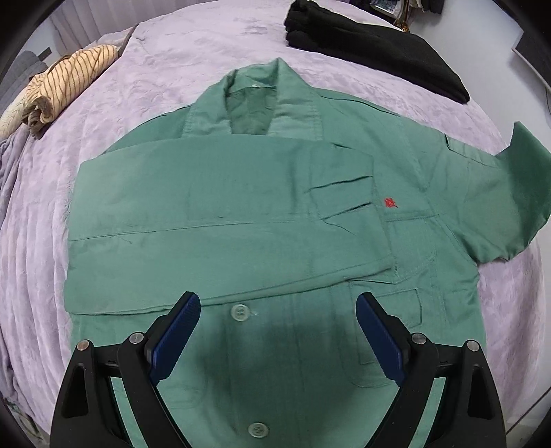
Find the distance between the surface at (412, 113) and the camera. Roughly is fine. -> ~250 mm
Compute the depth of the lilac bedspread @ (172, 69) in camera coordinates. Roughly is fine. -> ~289 mm
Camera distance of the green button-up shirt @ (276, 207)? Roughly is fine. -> ~198 mm
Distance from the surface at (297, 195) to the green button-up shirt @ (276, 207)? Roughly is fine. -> ~24 mm
